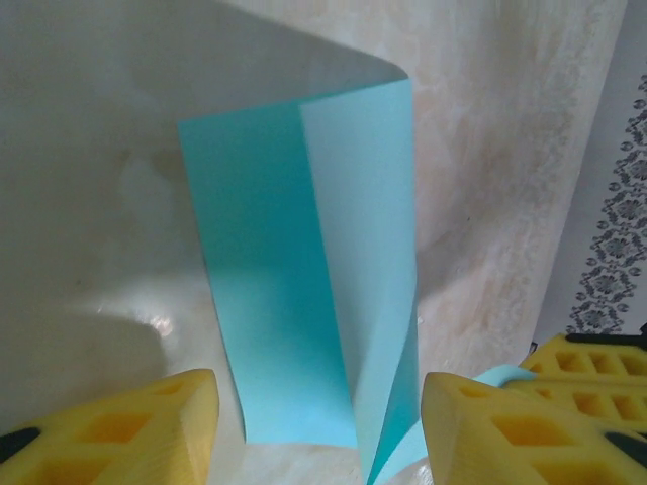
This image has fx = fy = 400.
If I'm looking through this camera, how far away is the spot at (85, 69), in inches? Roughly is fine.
The spot at (85, 69) sits about 3 in away.
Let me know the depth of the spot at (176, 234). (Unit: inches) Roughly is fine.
I'd estimate 3 in.
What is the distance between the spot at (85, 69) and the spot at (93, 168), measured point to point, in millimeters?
About 17 mm.
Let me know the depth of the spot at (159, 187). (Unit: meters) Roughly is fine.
Depth: 0.08 m.
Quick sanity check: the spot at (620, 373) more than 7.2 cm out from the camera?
yes
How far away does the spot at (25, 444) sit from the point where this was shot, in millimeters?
Estimated at 60 mm.
